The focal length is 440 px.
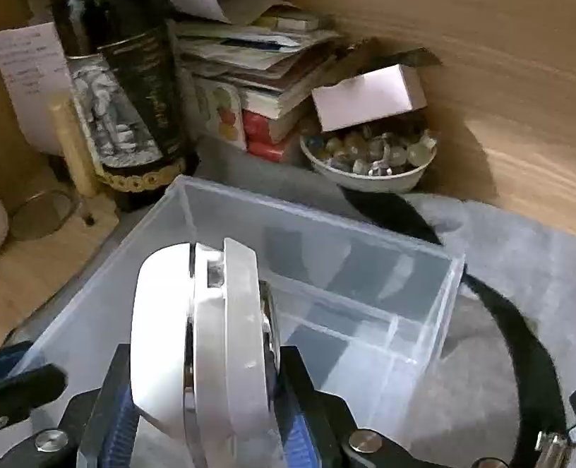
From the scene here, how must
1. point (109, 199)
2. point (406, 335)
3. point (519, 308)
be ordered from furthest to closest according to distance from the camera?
point (109, 199) > point (519, 308) > point (406, 335)

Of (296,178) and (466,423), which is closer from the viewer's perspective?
(466,423)

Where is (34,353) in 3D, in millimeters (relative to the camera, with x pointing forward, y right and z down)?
(164, -111, 53)

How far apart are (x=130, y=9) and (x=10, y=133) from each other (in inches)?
9.27

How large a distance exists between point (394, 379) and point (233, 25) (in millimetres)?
265

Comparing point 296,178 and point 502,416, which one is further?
point 296,178

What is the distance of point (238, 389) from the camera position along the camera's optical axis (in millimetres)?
91

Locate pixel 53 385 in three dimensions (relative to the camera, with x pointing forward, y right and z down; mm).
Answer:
(159, -98, 65)

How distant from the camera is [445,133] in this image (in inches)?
14.20

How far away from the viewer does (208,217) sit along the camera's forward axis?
0.252 m

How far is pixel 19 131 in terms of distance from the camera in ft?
1.242

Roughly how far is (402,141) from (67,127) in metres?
0.276

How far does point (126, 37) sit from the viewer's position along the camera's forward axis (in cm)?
23.1

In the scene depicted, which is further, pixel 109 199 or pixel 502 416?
pixel 109 199

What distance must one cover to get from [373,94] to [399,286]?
14.4cm

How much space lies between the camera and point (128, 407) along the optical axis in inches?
3.41

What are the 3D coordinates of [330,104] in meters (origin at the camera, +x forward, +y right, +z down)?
(0.314, 0.033, -0.096)

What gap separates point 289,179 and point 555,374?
0.763ft

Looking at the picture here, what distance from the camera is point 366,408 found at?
223mm

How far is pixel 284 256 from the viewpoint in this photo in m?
0.249

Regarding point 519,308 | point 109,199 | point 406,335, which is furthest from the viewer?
point 109,199

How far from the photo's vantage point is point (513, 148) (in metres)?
0.334

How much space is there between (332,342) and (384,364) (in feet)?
0.112
